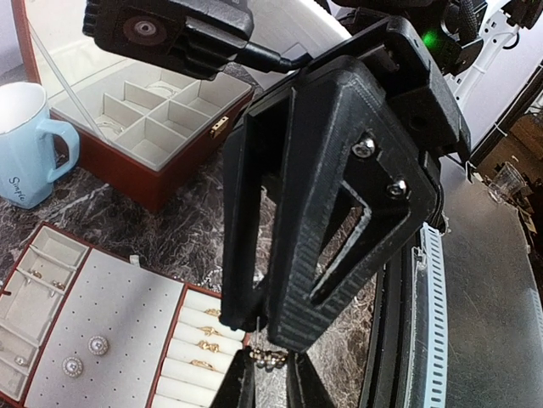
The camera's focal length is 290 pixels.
Prompt: Which is nearer to the camera, would you say: the surface at (x=323, y=150) or the surface at (x=63, y=24)?
Response: The surface at (x=323, y=150)

Prompt: Which one's nearer, the surface at (x=503, y=81) or the surface at (x=366, y=115)?
Response: The surface at (x=366, y=115)

Prompt: What's the z-distance of the surface at (x=32, y=325) from the camera (mm)?
Response: About 173 mm

Prompt: Along the viewing direction, how far away is the surface at (x=292, y=254) (mm)?
Response: About 77 mm

Prompt: how far away is the surface at (x=63, y=24) from the surface at (x=503, y=81)
Give it in mm.
Response: About 834 mm

